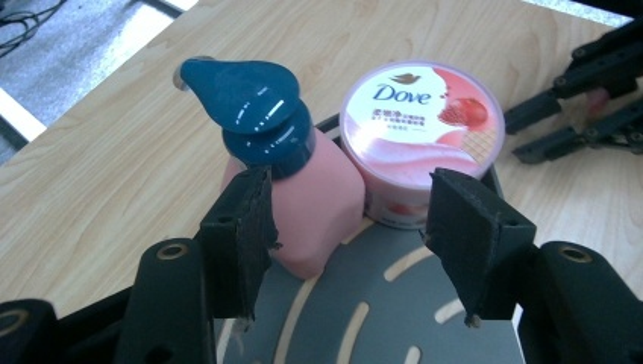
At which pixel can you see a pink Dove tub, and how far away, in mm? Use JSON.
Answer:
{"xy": [420, 126], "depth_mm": 195}

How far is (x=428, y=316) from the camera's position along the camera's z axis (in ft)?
0.698

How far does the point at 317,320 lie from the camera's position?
0.717 feet

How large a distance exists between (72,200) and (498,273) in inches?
12.94

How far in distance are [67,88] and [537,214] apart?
1563mm

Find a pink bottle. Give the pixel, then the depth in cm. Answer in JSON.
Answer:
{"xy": [316, 205], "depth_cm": 16.2}

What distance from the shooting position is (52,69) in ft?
4.308

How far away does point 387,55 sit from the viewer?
1.059ft

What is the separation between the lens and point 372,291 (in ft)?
0.731

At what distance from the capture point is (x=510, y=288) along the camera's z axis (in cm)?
7.6

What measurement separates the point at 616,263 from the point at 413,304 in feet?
0.453

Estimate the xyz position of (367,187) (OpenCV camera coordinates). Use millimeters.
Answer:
(29, 4, 203)

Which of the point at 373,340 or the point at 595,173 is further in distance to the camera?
the point at 595,173

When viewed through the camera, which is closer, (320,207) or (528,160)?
(320,207)

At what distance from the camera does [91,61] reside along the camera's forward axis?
1311mm

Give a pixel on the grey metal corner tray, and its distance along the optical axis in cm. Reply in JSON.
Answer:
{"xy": [379, 311], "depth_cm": 21.7}

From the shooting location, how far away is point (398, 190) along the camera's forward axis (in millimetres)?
185

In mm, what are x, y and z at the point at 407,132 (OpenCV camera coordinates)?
(52, -29, 194)

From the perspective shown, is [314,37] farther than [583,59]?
Yes

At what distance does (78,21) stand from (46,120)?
1.836 feet
